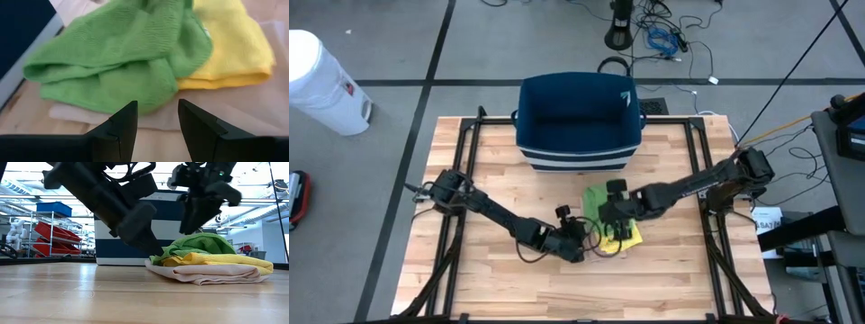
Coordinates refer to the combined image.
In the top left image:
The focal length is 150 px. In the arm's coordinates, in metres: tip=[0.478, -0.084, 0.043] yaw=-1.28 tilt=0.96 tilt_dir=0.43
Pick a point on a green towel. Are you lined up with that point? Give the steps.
Green towel: at (117, 58)
Where the gripper would land, going straight down: (165, 129)
Error right in the image: about -0.039 m
Error up in the image: about 0.055 m
Image right, in the arm's axes = (cos(yaw), sin(yaw)) = (cos(-1.28), sin(-1.28)) = (0.287, -0.958)
Image up, in the arm's axes = (-sin(yaw), cos(yaw)) = (0.958, 0.287)
Move = error right * image right + error up * image up = -0.039 * (0.287, -0.958) + 0.055 * (0.958, 0.287) = (0.041, 0.053) m
Goal = tip + move = (0.478, -0.084) + (0.041, 0.053) = (0.519, -0.031) m
Length of the move = sqrt(0.041^2 + 0.053^2) = 0.067 m
Lined up (within 0.02 m)? 0.067 >= 0.02, so no
